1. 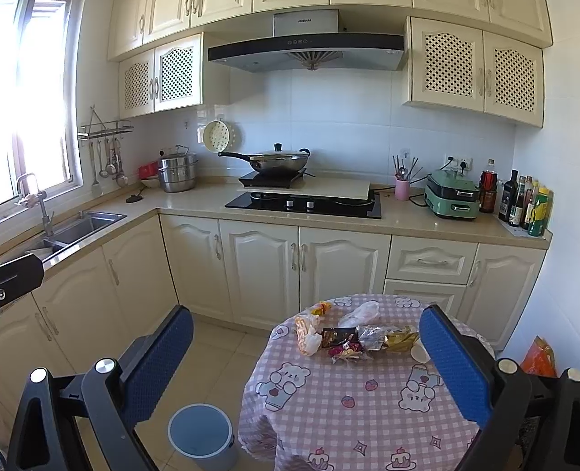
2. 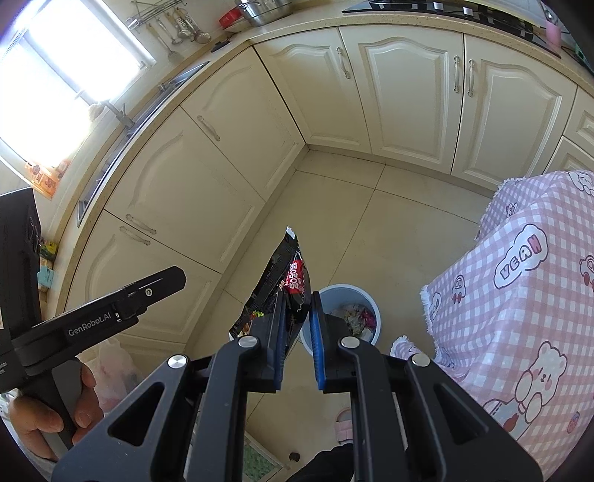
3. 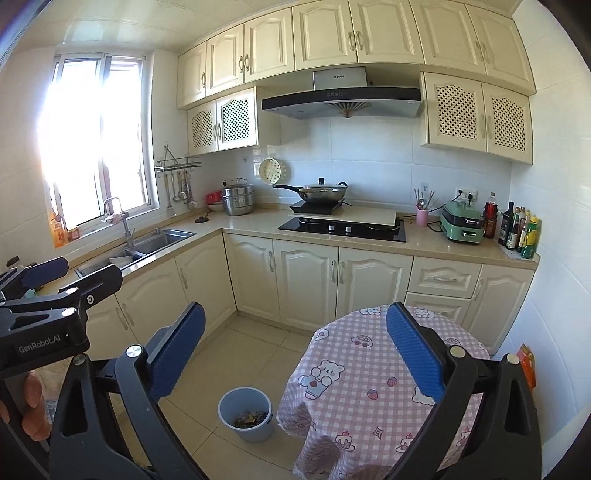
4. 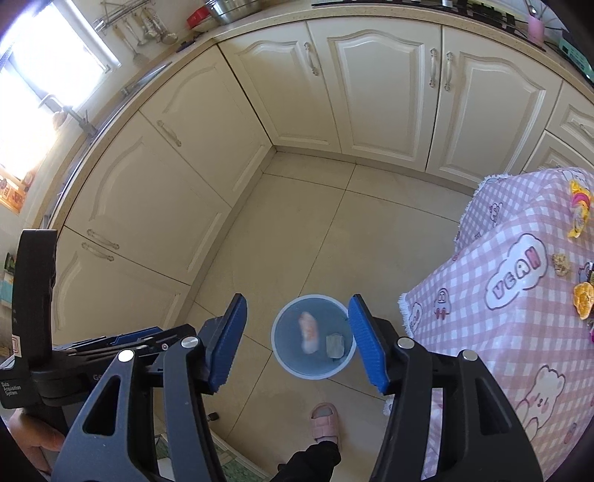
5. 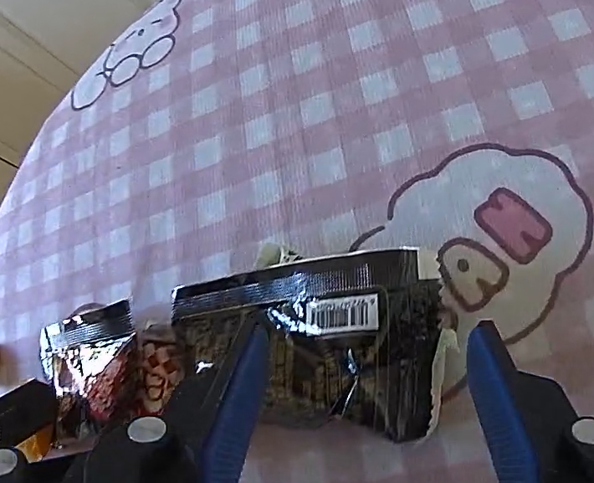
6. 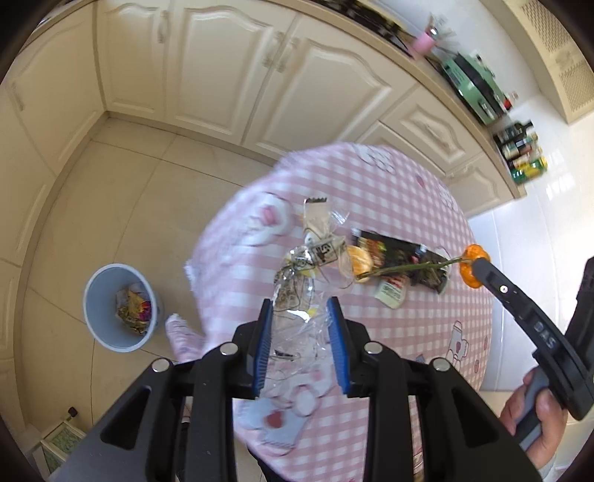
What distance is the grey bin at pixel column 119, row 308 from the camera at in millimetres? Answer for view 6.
Around 595 millimetres.
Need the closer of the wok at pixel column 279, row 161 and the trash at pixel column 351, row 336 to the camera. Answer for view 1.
The trash.
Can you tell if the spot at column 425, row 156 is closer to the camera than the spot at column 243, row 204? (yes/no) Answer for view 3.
Yes.
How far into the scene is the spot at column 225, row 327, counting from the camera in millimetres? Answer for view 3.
Around 1657 millimetres.
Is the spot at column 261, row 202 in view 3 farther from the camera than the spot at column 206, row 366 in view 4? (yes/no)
Yes.
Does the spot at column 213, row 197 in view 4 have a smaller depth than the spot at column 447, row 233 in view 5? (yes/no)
No.
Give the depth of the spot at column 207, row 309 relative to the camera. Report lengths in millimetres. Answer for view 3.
Around 1439 millimetres.
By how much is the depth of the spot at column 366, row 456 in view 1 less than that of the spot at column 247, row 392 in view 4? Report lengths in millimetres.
436 millimetres.
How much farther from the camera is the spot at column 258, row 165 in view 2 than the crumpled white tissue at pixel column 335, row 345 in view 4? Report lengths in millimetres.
286 millimetres.
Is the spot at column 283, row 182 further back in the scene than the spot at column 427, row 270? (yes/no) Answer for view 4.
Yes.
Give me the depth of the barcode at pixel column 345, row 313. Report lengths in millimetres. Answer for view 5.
Around 132 millimetres.
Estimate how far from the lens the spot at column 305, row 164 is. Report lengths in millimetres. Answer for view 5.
Around 179 millimetres.
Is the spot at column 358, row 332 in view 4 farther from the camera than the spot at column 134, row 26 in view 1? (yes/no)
No.
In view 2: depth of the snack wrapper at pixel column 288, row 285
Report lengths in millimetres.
Around 118 millimetres.
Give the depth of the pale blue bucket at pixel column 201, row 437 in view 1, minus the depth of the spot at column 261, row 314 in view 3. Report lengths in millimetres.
-750 millimetres.
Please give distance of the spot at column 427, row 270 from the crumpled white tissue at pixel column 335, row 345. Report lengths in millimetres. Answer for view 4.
Around 455 millimetres.
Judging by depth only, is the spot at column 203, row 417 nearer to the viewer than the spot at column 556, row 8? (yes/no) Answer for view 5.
Yes.
